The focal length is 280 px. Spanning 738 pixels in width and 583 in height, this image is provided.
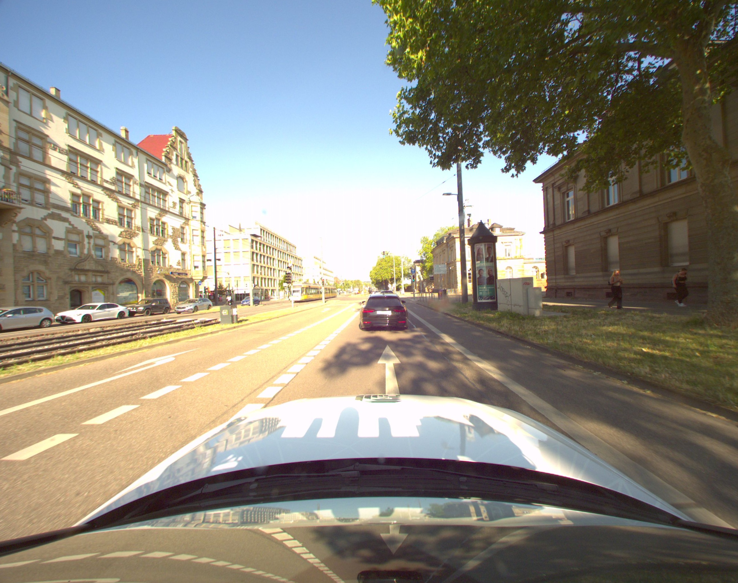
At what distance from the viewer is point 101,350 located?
763 centimetres

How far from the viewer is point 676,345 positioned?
5.43m

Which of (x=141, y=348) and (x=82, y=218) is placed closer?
(x=141, y=348)

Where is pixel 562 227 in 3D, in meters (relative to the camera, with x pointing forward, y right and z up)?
(20.41, 13.90, 4.58)

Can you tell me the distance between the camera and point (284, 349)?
23.6ft

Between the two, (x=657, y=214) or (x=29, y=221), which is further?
(x=29, y=221)

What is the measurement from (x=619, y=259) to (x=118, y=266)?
4219 cm

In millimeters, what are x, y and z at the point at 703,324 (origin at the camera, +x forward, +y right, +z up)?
(6523, 7782, -807)

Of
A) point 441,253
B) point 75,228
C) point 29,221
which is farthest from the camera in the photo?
point 441,253

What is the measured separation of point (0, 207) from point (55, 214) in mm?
4053

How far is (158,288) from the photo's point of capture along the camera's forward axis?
34.2 meters

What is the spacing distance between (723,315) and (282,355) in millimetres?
10458

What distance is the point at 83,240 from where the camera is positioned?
81.7ft

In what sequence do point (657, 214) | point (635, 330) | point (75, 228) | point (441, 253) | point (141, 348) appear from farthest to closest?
point (441, 253) > point (75, 228) > point (657, 214) > point (141, 348) > point (635, 330)

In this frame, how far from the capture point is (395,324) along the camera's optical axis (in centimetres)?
981

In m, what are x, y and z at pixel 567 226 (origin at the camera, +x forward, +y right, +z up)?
(19.89, 13.93, 4.51)

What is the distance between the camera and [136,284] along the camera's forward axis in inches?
1196

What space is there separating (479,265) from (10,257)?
106 ft

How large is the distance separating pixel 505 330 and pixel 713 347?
4.34 meters

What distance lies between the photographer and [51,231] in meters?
22.5

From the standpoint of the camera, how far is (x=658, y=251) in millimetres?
13538

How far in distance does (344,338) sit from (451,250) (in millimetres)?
48221

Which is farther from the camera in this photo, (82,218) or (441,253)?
(441,253)
